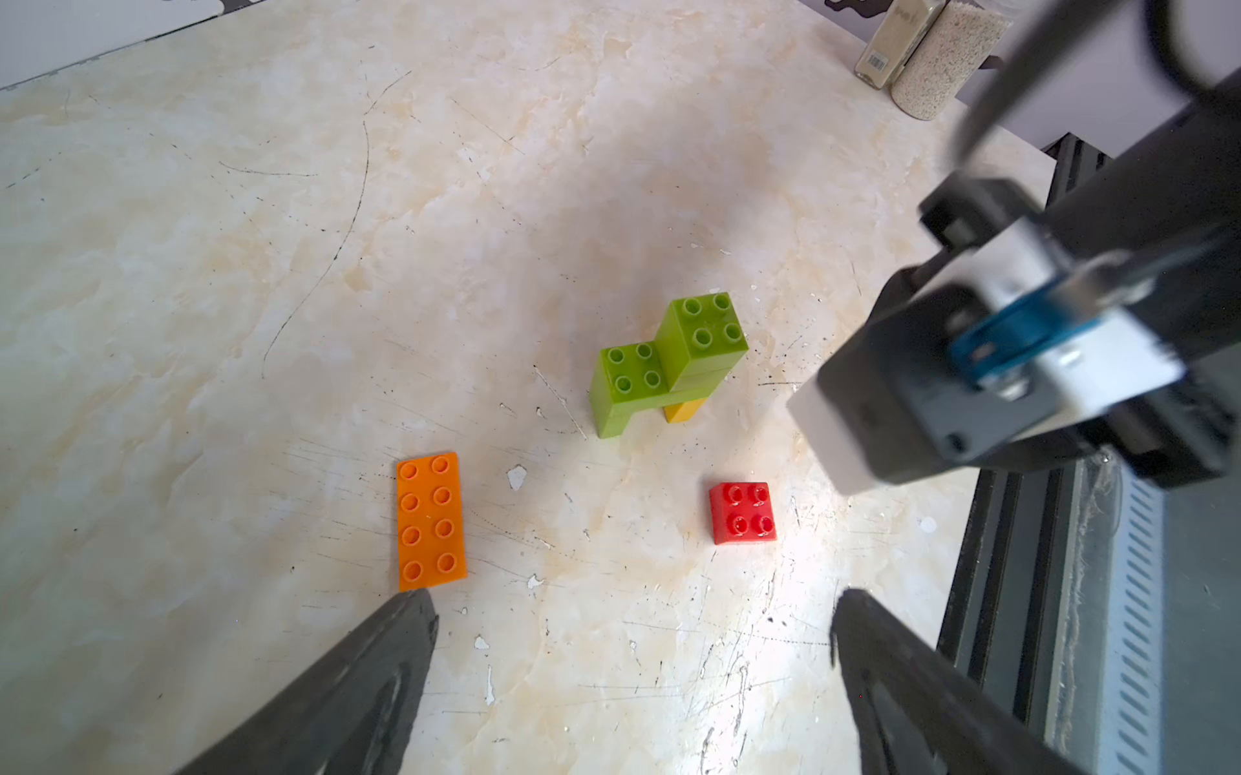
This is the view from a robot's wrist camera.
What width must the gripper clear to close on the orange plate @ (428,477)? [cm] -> I'd say 3.3 cm.
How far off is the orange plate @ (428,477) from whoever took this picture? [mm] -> About 241 mm from the camera.
